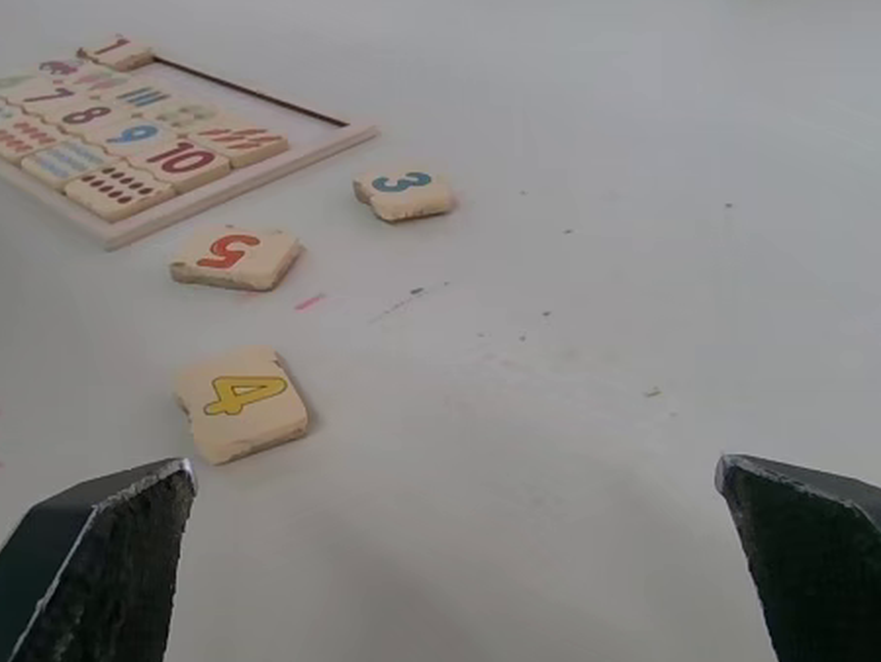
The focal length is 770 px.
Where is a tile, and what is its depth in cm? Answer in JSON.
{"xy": [245, 408], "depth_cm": 18.1}
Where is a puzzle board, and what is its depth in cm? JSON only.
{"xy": [167, 100], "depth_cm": 33.9}
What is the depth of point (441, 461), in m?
0.171
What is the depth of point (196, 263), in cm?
23.3
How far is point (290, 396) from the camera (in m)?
0.184
